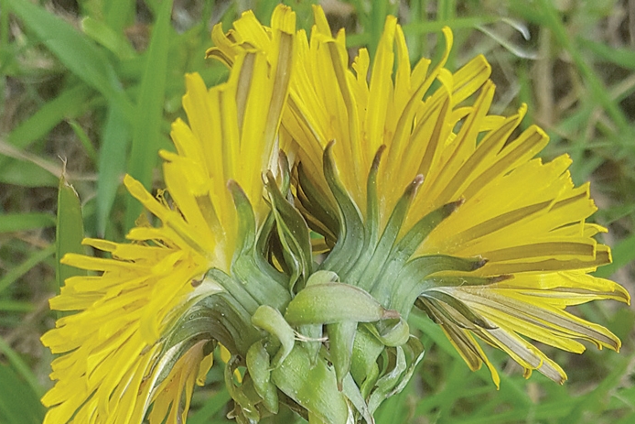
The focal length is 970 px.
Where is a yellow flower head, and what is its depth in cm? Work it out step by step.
Pixel: (444, 196)
Edge pixels: (235, 27), (610, 347)
Span in the image = √((610 − 235)² + (347 − 27)²) = 493 px
True span ≈ 4.1 cm
Depth = focal length × true span / span in the image = 970 × 4.1 / 493 = 8.1 cm
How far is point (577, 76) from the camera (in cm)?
14.2
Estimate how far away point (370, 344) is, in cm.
8.1
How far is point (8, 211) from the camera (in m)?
0.127
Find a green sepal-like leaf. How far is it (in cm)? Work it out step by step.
Pixel: (291, 232)
Edge pixels: (282, 158), (303, 282)
Span in the image = √((303 − 282)² + (282 − 158)²) = 126 px
True span ≈ 1.0 cm
Depth = focal length × true span / span in the image = 970 × 1.0 / 126 = 7.7 cm
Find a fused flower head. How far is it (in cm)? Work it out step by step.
Pixel: (372, 228)
Edge pixels: (54, 361), (565, 159)
Span in the image = √((565 − 54)² + (361 − 159)²) = 549 px
True span ≈ 4.5 cm
Depth = focal length × true span / span in the image = 970 × 4.5 / 549 = 8.0 cm
